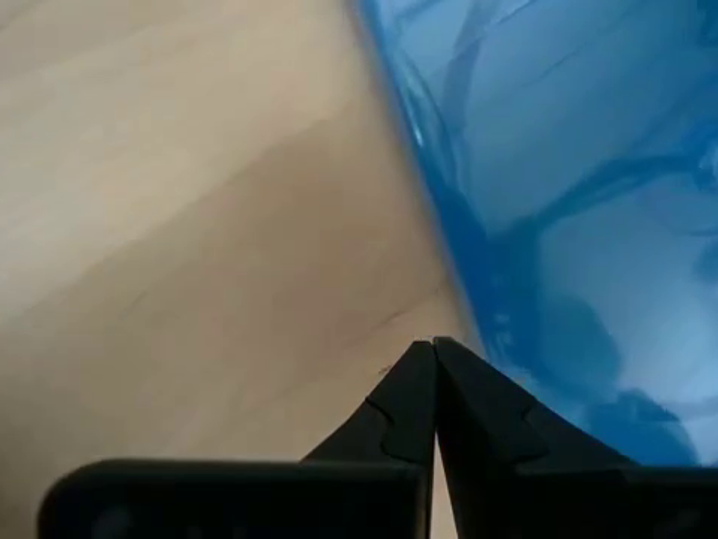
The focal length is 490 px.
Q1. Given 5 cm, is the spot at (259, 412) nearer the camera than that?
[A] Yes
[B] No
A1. [B]

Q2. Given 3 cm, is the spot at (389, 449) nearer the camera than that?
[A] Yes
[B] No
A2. [B]

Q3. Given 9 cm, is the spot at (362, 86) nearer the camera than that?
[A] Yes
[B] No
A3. [B]

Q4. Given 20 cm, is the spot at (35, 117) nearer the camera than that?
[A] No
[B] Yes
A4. [B]

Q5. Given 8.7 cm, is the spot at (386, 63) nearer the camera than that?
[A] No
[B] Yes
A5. [A]

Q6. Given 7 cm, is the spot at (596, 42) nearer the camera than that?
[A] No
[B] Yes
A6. [A]

